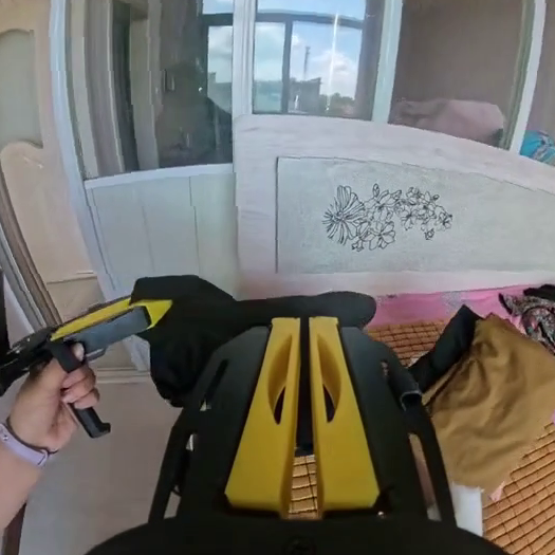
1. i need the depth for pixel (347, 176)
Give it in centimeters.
Close to 72.5 cm.
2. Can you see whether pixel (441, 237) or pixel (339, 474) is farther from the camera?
pixel (441, 237)
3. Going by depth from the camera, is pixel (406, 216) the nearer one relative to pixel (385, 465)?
nope
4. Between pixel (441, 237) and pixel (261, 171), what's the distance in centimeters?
That's roughly 55.9 cm.
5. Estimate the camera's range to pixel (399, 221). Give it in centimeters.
The depth is 78.5 cm.
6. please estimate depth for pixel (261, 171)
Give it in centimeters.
71.4 cm.
